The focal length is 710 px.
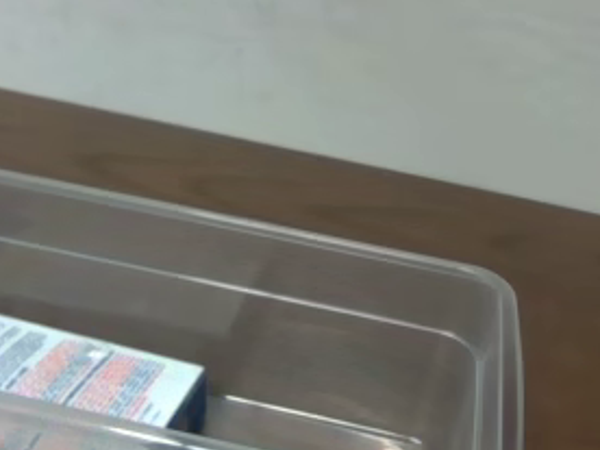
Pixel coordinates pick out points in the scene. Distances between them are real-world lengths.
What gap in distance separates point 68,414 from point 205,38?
0.448m

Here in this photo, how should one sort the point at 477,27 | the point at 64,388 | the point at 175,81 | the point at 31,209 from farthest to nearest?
1. the point at 175,81
2. the point at 477,27
3. the point at 31,209
4. the point at 64,388

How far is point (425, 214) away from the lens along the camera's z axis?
1.811 ft

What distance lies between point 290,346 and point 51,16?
0.445 m

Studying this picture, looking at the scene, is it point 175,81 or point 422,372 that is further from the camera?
point 175,81

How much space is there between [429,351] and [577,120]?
323mm

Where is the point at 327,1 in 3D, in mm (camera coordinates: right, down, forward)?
(24, -177, 568)

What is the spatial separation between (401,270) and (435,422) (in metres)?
0.081

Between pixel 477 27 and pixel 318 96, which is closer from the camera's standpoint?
pixel 477 27

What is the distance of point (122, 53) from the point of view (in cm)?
64.2

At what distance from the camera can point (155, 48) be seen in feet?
2.072

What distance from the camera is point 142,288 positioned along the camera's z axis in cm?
34.3

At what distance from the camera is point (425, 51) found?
56.2 centimetres

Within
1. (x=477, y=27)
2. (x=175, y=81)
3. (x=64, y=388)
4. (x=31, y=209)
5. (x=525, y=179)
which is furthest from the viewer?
(x=175, y=81)

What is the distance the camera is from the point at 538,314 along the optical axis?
44.6 cm

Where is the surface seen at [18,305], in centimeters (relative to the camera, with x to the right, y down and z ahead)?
(-13.8, 4.1, 36.6)

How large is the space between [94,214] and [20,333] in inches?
2.63

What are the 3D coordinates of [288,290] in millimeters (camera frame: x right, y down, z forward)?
(-4, 30, 320)

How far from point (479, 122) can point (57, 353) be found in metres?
0.382

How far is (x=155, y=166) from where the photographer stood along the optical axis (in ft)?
1.927

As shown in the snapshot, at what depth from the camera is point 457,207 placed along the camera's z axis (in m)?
0.569

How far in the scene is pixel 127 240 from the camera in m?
0.334

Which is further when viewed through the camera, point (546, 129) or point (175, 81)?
point (175, 81)
